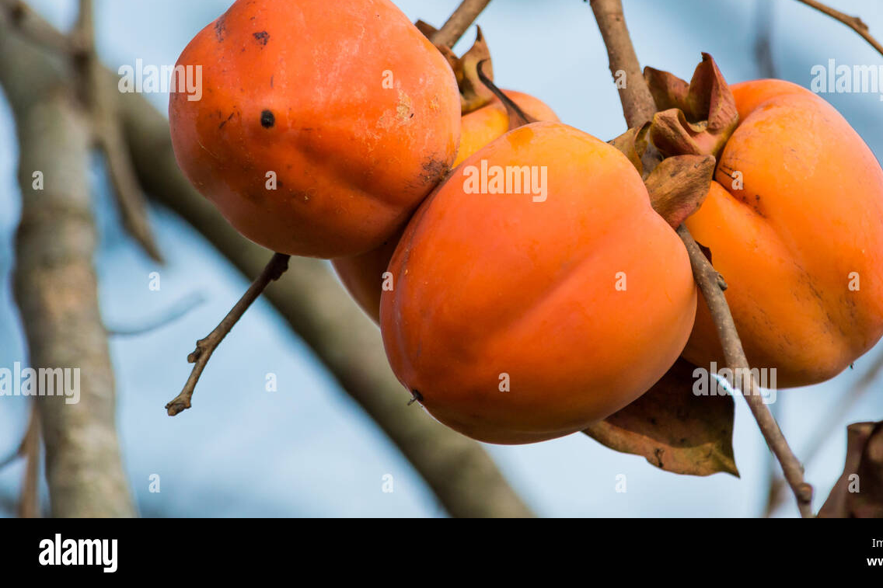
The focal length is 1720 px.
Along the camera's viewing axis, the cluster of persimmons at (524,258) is 36.5 cm out.
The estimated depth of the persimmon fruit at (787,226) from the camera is 39.8 cm.
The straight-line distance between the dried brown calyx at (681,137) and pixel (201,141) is 11.1 cm.
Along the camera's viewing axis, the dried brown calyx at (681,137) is 40.2 cm out.
